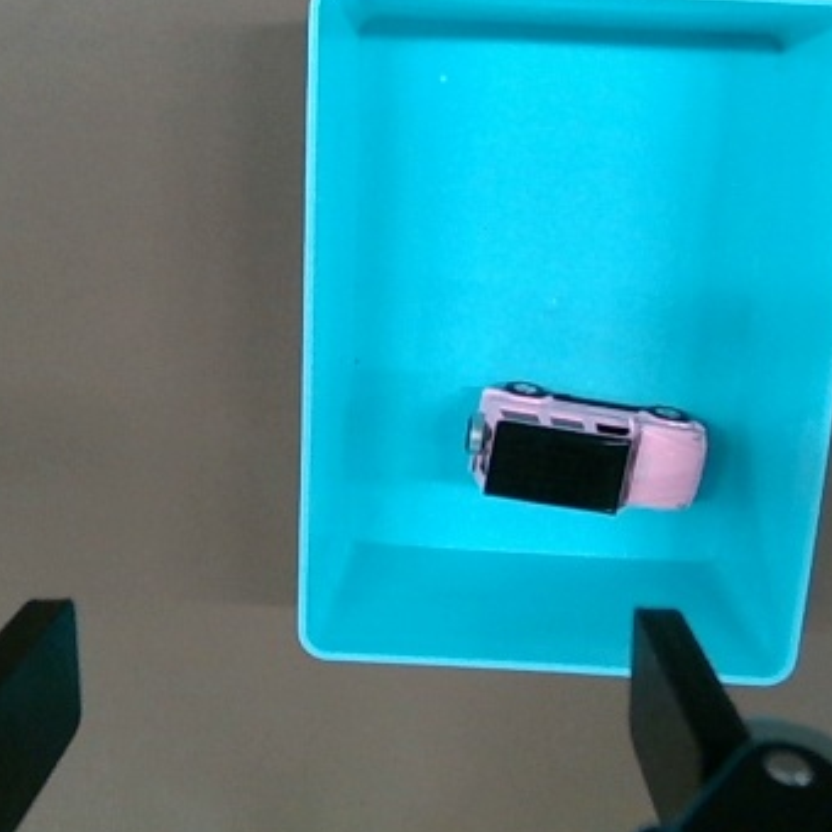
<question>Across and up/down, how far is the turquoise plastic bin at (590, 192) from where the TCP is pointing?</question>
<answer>10.3 cm right, 6.8 cm up.</answer>
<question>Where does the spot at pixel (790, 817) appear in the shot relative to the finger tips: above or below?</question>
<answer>Below.</answer>
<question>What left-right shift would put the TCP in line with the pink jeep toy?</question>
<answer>7.6 cm right.</answer>
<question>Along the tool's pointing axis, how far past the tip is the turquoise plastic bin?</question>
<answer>35.0 cm.</answer>
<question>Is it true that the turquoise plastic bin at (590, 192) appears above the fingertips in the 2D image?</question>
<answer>Yes.</answer>
